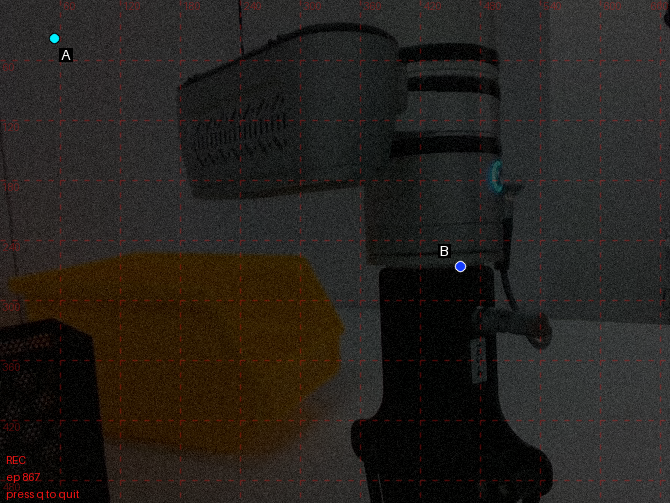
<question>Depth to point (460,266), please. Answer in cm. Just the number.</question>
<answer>22.9</answer>
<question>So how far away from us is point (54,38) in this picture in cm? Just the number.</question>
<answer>57.8</answer>
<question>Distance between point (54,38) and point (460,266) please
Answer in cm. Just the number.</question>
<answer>49.7</answer>
